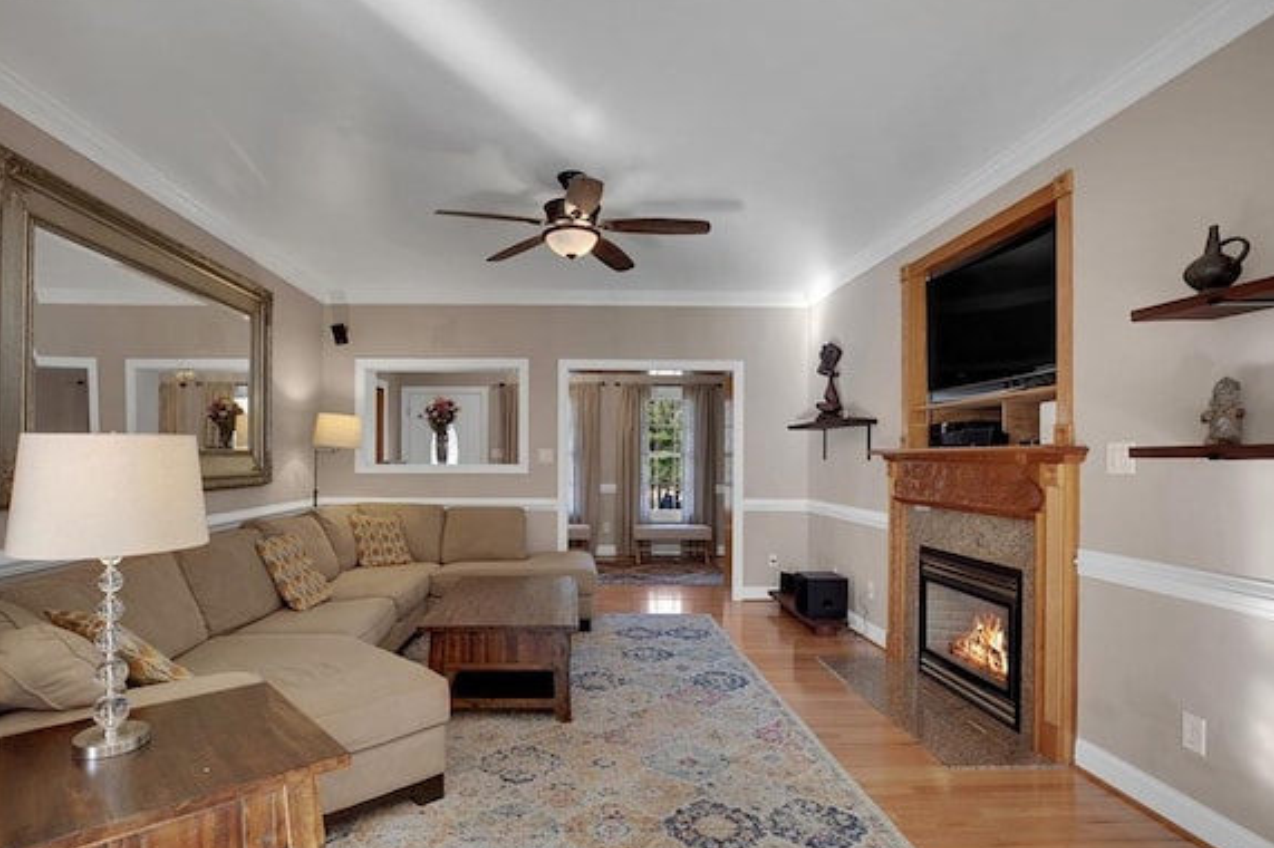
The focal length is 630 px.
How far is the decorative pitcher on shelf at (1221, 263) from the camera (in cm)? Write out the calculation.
Opposite edges: (1235, 235), (1201, 293)
Physical size ~ 20.0 cm
Size in pixels = sqrt((1235 - 1201)**2 + (293 - 235)**2) = 67 px
Depth = focal length * physical size / size in pixels = 630 * 20.0 / 67 = 188.1 cm
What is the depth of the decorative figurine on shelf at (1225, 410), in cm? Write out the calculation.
Opposite edges: (1223, 377), (1223, 444)
Physical size ~ 20.4 cm
Size in pixels = 444 - 377 = 67 px
Depth = focal length * physical size / size in pixels = 630 * 20.4 / 67 = 191.8 cm
